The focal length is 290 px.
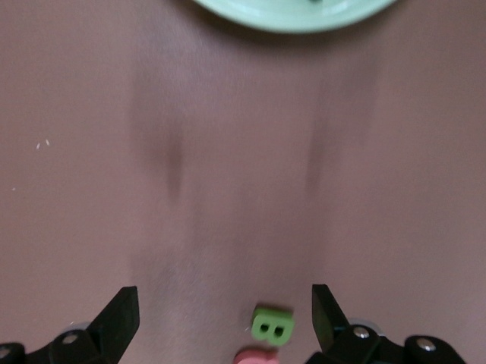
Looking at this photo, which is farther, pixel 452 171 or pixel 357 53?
pixel 452 171

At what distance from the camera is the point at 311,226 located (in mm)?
215

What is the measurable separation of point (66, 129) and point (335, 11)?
7.13 inches

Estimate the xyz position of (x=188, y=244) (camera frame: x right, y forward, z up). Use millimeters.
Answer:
(-41, 213, -44)

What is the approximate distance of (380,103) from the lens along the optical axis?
19.8cm

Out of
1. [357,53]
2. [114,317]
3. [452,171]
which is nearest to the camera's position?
[114,317]

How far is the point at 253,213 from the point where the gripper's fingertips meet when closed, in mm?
63

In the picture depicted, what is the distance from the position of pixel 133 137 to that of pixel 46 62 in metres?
0.069

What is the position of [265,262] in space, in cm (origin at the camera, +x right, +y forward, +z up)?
(1.5, 22.0, -5.9)

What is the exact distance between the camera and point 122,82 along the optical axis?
0.186m

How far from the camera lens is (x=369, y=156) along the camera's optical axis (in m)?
0.206

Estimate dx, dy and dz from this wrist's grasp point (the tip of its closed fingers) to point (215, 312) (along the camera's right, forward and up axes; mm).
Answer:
(-12, 63, -40)

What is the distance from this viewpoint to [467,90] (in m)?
0.199

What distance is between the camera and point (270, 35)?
184mm

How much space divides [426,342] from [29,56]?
0.247m

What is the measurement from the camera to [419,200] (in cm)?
21.5

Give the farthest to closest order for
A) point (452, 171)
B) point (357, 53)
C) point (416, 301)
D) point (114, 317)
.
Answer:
point (416, 301) > point (452, 171) > point (357, 53) > point (114, 317)

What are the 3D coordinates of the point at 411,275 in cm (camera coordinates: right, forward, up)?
(13.2, 22.9, -7.3)

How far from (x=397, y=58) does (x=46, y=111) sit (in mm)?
232

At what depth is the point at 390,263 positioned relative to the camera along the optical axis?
0.741ft

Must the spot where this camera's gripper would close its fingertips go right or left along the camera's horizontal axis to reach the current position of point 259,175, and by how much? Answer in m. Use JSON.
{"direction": "right", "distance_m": 0.021}

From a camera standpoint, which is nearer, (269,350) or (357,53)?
(357,53)

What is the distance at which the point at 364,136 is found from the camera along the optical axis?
202mm

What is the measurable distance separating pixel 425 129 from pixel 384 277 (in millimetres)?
116

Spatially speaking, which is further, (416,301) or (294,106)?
(416,301)

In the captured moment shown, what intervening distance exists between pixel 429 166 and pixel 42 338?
31.7 centimetres

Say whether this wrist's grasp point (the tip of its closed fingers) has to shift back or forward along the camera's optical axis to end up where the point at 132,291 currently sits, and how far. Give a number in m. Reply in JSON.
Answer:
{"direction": "back", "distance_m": 0.022}
